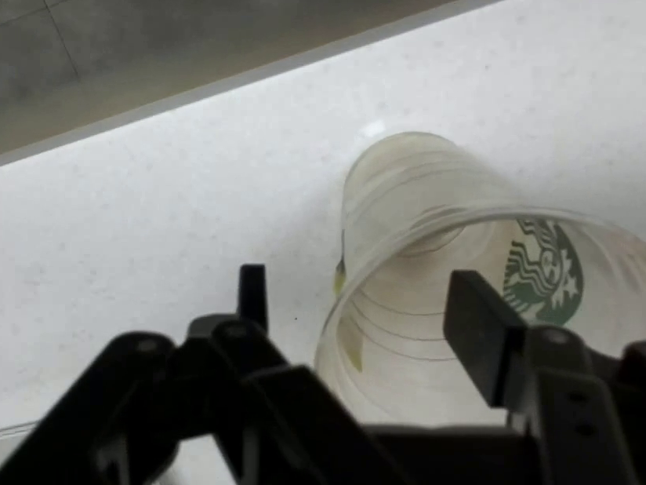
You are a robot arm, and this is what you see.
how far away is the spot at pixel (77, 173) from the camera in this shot 27.4 cm
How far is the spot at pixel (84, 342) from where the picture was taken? 31.8 cm
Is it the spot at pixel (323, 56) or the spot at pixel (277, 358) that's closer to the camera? The spot at pixel (277, 358)
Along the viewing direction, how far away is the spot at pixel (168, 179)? 27.7 cm
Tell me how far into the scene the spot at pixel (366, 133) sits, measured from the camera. 27.1 cm
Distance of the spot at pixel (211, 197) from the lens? 28.2 cm
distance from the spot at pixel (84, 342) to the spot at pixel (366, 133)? 19.6 cm
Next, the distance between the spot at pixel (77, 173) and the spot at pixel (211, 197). 6.8 cm
